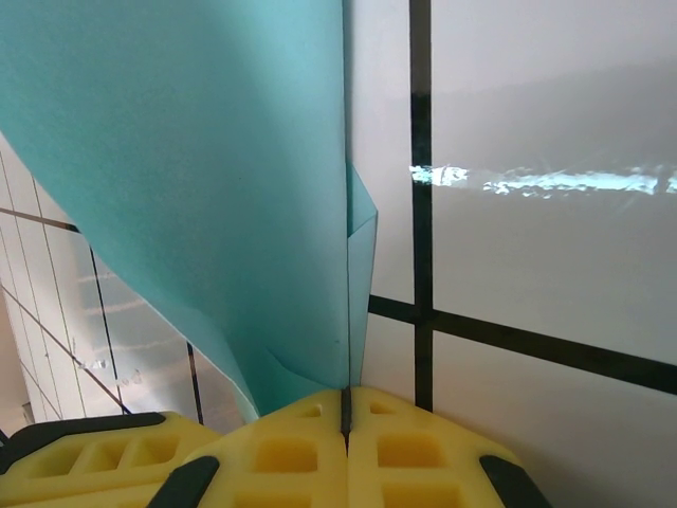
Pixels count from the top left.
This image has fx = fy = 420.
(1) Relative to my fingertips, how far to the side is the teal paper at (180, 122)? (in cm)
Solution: left: 3.8 centimetres
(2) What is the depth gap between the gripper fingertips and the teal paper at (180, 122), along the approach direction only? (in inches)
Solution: 1.2 inches
